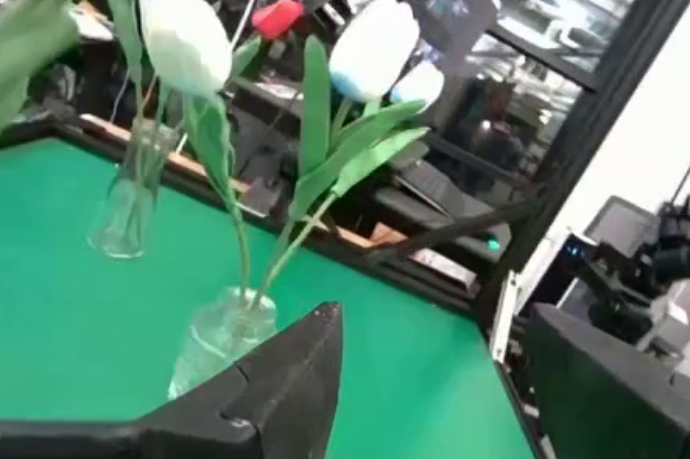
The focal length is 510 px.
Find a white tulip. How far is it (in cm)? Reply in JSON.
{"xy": [186, 39], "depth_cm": 21.3}
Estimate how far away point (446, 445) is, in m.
0.502
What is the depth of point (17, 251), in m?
0.449
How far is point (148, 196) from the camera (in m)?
0.518
